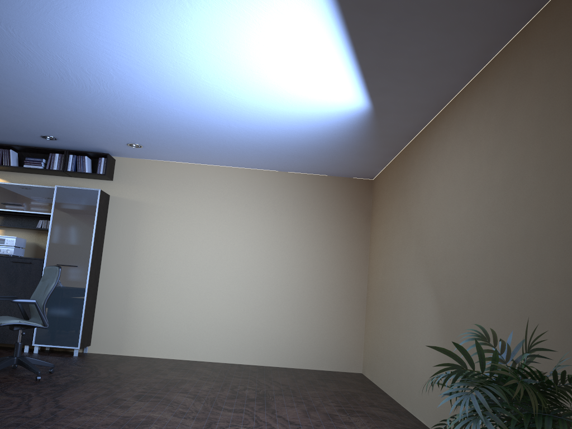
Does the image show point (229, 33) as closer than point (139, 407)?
Yes

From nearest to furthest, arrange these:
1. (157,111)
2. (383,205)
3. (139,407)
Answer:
(139,407)
(157,111)
(383,205)

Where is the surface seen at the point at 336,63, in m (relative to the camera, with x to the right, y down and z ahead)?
(0.42, -1.36, 4.11)

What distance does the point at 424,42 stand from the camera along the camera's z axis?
367cm

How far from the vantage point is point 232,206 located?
7.78 metres

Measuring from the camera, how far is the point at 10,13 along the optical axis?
147 inches

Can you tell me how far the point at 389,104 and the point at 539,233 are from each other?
2.34m

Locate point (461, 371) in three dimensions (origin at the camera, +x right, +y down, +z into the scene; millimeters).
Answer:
(597, 492, 1689)

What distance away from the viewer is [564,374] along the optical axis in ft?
5.25

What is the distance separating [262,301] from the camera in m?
7.61

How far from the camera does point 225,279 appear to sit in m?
7.63

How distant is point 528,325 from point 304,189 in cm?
515

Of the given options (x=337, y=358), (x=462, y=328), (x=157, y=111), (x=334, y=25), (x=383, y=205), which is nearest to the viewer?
(x=334, y=25)

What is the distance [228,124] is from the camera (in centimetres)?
584

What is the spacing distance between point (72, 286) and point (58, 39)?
13.1 feet

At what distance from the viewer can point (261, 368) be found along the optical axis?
723cm

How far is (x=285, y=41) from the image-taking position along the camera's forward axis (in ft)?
12.5

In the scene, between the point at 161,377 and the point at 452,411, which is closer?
the point at 452,411

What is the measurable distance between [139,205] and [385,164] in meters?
3.79

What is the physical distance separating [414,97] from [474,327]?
7.19ft

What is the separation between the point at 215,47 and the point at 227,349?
4820mm

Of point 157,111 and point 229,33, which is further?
point 157,111

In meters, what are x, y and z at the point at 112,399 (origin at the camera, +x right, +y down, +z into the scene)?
(-1.63, 1.61, 4.64)
